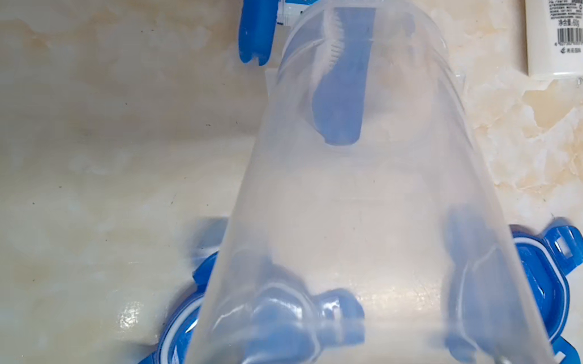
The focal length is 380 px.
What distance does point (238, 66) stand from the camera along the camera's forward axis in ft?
0.673

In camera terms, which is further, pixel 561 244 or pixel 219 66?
pixel 561 244

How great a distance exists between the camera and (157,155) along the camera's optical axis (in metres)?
0.206

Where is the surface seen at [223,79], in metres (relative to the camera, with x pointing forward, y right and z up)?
(0.205, -0.034, 0.051)

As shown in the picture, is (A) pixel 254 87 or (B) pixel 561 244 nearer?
(A) pixel 254 87

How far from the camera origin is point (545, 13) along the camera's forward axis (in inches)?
7.93

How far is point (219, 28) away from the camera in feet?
0.662

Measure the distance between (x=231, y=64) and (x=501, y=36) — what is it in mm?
171

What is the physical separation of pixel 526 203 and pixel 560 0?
0.409 ft

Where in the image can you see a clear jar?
(362, 195)

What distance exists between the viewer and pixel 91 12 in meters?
0.195

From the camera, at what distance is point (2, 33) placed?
192 millimetres

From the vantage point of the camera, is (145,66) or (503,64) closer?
(145,66)

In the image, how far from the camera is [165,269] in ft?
0.701

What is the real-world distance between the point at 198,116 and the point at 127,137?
34 mm

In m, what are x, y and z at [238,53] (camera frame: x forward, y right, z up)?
(0.204, -0.027, 0.064)

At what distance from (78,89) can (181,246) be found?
0.281ft

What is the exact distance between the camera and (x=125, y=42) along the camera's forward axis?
19.8cm
